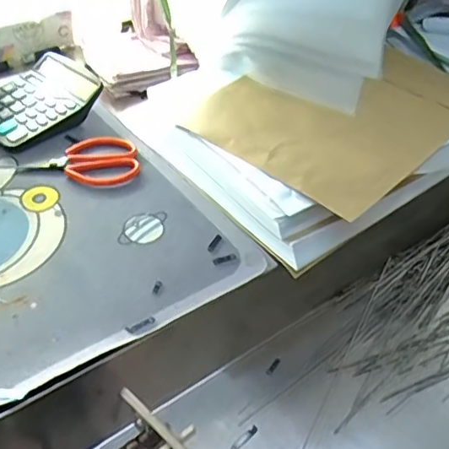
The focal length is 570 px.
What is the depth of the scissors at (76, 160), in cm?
62.3
